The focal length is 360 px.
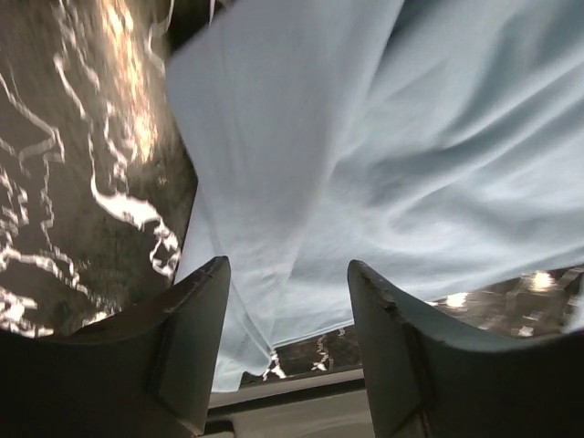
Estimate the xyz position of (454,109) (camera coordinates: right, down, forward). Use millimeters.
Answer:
(80, -55, 174)

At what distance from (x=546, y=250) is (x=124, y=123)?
0.922 feet

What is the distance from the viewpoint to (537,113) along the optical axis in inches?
7.25

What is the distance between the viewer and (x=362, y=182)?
0.190 m

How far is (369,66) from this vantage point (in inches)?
5.92

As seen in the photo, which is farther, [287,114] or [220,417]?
[220,417]

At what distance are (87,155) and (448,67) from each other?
16.6 cm

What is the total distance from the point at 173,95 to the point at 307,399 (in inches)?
11.07

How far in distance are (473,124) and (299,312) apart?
0.510 ft

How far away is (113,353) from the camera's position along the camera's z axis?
55mm

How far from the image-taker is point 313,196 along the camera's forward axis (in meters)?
0.185

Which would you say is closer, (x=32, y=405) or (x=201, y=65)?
(x=32, y=405)

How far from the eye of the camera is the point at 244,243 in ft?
0.641

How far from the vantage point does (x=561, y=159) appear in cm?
20.6

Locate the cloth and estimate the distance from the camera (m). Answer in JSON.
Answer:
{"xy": [365, 164], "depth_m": 0.184}

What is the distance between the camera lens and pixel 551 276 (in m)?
0.277

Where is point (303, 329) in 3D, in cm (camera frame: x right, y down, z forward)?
(0.7, 7.7, 25.6)

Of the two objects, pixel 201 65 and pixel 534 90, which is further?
pixel 534 90
